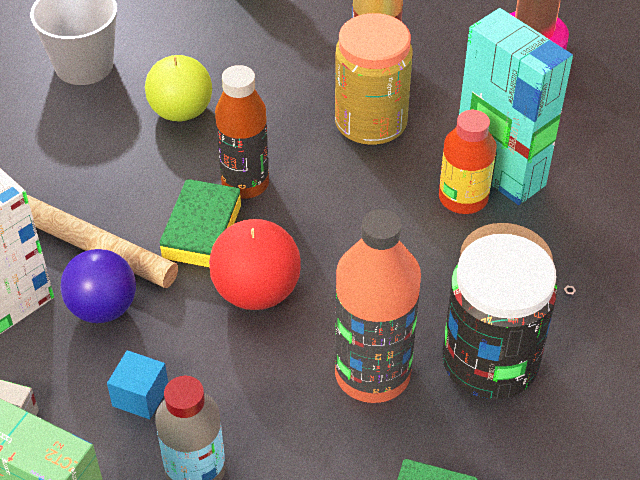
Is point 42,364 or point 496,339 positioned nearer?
point 496,339

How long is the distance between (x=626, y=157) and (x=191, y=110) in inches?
17.62

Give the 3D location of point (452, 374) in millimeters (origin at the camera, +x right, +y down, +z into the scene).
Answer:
(115, 117, 1060)

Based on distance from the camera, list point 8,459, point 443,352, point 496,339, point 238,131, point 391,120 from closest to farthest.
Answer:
point 8,459 → point 496,339 → point 443,352 → point 238,131 → point 391,120

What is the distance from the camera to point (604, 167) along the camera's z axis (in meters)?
1.240

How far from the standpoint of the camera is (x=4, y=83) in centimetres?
132.1

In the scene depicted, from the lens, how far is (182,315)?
3.670ft

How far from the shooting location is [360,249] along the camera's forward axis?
3.107 ft

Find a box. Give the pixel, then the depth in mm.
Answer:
(516, 98), 1120 mm

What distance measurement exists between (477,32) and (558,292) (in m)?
0.251

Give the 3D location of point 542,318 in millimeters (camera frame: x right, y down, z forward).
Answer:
(179, 63, 982)

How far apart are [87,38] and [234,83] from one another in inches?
8.89

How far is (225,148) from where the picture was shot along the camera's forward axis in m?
1.166

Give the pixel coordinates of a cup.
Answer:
(82, 51)

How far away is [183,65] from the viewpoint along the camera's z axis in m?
1.245

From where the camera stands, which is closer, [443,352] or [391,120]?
[443,352]

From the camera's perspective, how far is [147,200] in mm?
1211

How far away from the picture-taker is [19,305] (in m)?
1.101

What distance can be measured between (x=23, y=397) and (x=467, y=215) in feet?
1.503
